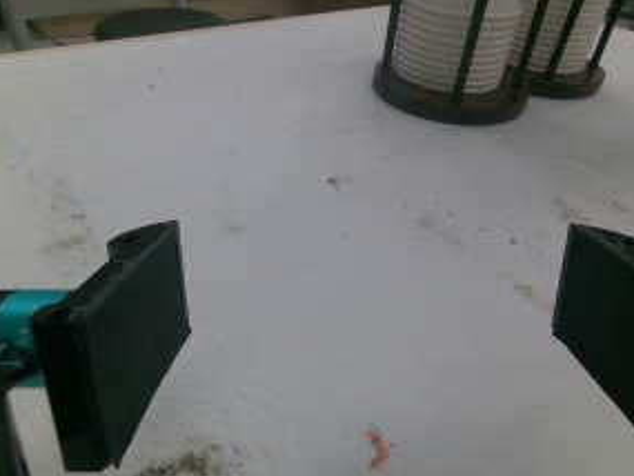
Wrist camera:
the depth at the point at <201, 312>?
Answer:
Approx. 16.7 cm.
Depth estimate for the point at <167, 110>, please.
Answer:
Approx. 29.0 cm.
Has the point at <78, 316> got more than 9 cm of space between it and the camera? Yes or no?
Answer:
No.
